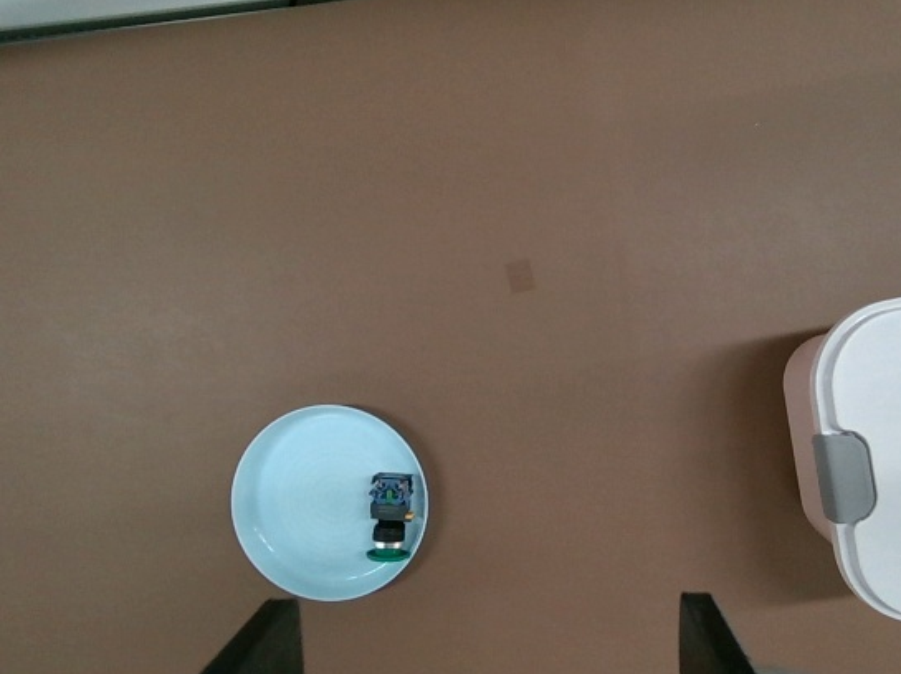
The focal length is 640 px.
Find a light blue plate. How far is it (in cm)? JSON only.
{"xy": [303, 521], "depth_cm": 60.9}
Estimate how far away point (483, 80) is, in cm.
60.0
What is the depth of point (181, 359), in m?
0.61
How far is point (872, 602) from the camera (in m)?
0.46
